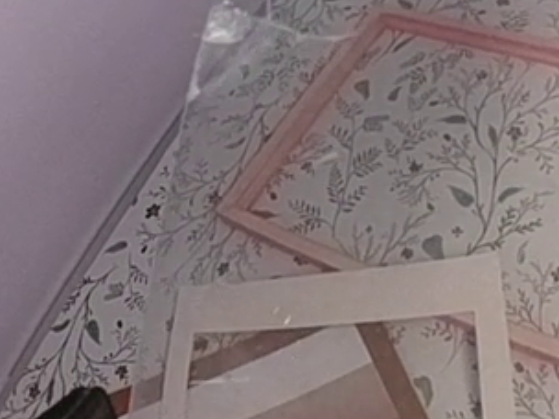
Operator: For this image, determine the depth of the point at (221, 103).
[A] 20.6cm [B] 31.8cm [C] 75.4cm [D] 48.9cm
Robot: [C] 75.4cm
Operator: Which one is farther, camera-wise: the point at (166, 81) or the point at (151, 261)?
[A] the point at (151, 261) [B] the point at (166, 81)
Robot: [B] the point at (166, 81)
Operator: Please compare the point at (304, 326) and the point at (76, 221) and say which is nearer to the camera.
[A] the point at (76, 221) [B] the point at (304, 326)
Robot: [B] the point at (304, 326)
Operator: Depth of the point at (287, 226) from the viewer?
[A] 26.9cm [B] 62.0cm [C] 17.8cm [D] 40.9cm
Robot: [B] 62.0cm
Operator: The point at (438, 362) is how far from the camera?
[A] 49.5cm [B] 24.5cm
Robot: [A] 49.5cm
